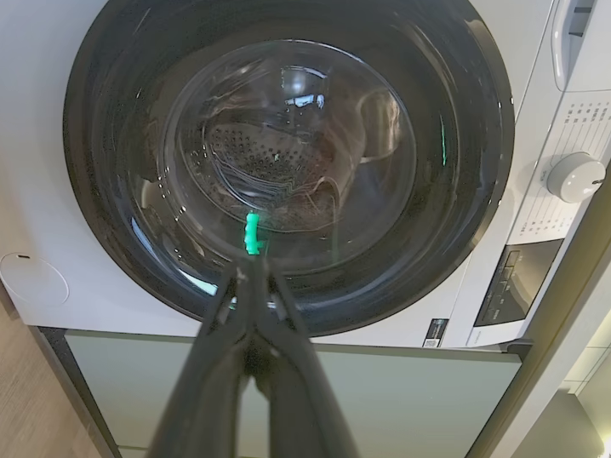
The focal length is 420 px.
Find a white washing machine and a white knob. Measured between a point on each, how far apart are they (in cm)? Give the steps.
White washing machine: pixel (352, 87), depth ≈ 42.6 cm
White knob: pixel (575, 176), depth ≈ 41.9 cm
Gap across the image ≈ 24.6 cm
Depth gap = 42.6 - 41.9 = 0.7 cm
Straight-line distance = √(gap across the image² + depth gap²) = √(24.6² + 0.7²) = 24.6 cm
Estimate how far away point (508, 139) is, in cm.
38.3
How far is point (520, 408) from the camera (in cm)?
65.9
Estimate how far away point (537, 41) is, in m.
0.363
